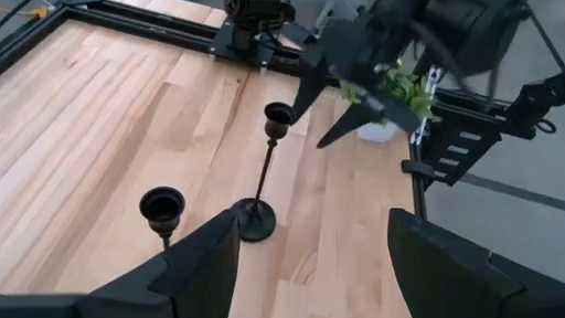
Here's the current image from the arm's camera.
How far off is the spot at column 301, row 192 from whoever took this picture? 558 millimeters.
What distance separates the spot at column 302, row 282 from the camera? 463 millimeters.
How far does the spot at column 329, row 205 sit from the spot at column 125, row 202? 296 millimeters.
